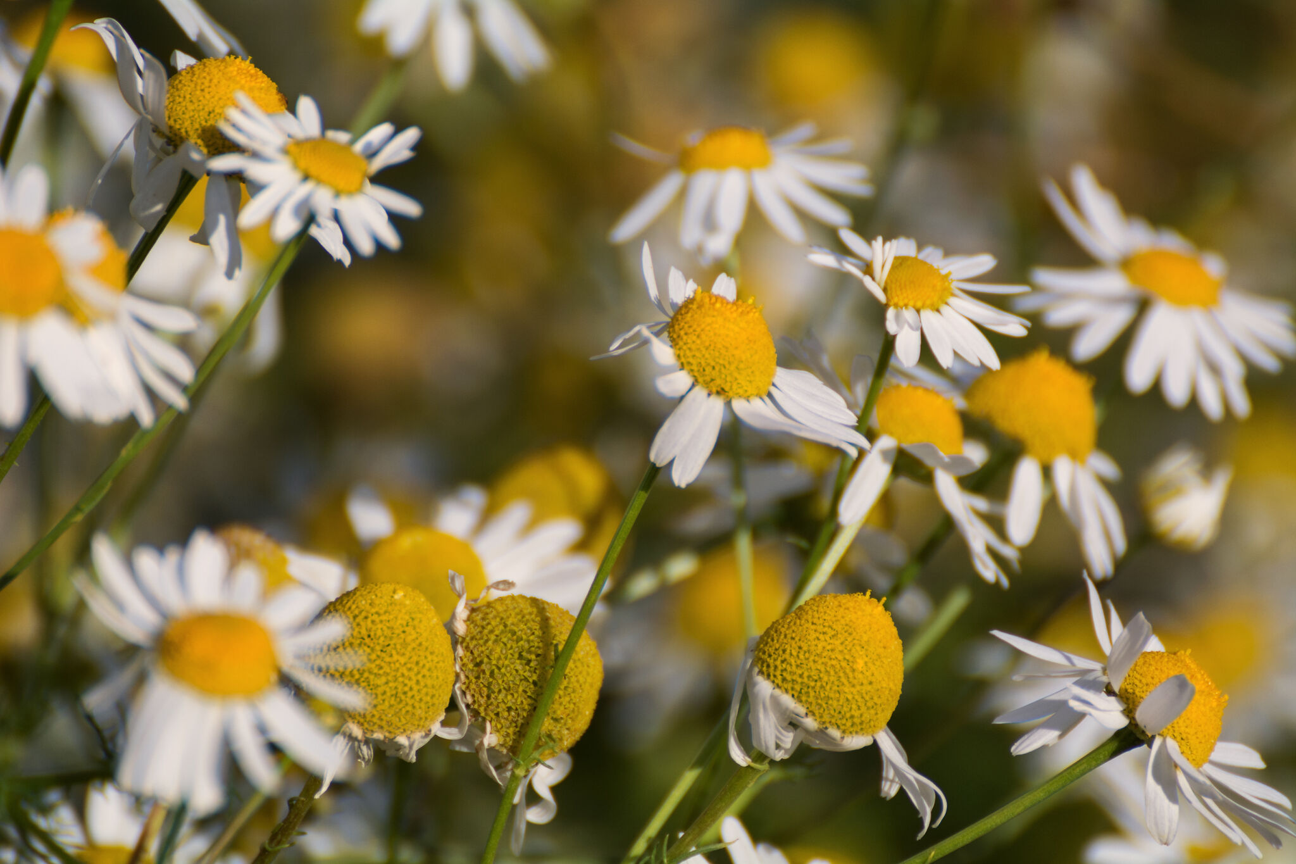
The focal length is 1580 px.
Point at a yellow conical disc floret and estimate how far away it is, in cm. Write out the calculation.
Pixel: (524, 671)
Endpoints: (486, 602), (571, 746)
Span in pixels = sqrt((571 - 486)^2 + (746 - 602)^2) = 167 px
Real span: about 1.0 cm
Distance = focal length * real span / span in pixels = 1580 * 1.0 / 167 = 9.5 cm
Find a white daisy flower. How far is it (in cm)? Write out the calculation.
Pixel: (211, 670)
Endpoints: (102, 535), (276, 787)
Span in pixels = sqrt((276 - 102)^2 + (787 - 535)^2) = 306 px
Real span: about 1.6 cm
Distance = focal length * real span / span in pixels = 1580 * 1.6 / 306 = 8.3 cm
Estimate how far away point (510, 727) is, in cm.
9.6
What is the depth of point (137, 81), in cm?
9.9
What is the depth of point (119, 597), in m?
0.082
